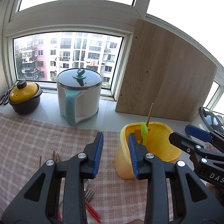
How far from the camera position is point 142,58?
0.35 meters

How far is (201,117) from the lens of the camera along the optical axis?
0.35 metres

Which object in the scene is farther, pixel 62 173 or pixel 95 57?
pixel 95 57

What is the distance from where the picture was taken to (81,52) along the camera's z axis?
43.6cm

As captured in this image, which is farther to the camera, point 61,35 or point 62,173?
point 61,35

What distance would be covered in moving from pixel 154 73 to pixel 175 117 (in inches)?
11.77

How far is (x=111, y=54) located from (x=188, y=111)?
0.53 meters

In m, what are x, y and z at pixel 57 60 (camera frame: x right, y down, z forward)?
(-0.283, -0.259, 0.447)

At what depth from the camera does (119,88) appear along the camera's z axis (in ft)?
1.49

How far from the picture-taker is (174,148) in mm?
222

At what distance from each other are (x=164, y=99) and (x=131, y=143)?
1.420ft

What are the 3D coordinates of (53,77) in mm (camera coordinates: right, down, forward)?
(-323, -190, 501)

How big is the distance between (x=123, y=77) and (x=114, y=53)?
5.99 inches

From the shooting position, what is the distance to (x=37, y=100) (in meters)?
0.36

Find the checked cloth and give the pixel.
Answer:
(20, 138)

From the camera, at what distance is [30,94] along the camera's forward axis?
12.65 inches

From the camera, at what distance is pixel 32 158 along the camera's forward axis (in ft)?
0.77

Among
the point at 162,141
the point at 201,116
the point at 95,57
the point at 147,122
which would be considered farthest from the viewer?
the point at 95,57
